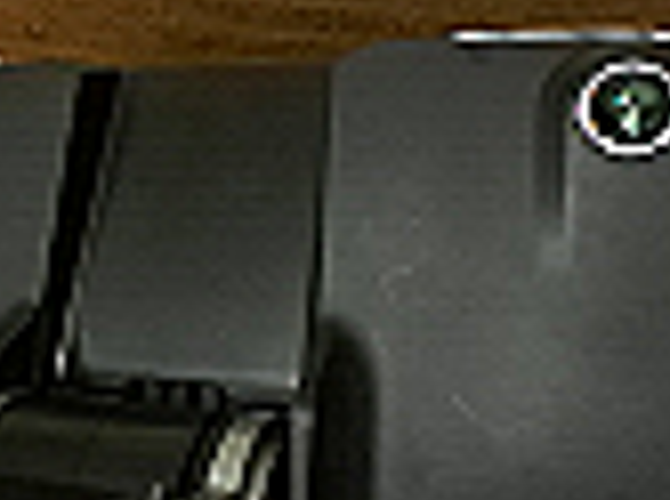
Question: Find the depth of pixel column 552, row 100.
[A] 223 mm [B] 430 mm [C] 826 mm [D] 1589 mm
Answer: [B]

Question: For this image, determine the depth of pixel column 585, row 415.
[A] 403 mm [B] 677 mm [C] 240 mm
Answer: [A]

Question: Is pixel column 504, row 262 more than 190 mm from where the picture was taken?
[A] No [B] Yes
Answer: [B]

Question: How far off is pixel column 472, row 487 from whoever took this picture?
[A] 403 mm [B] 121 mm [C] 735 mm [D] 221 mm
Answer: [A]

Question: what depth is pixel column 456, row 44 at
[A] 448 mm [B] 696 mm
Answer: [A]

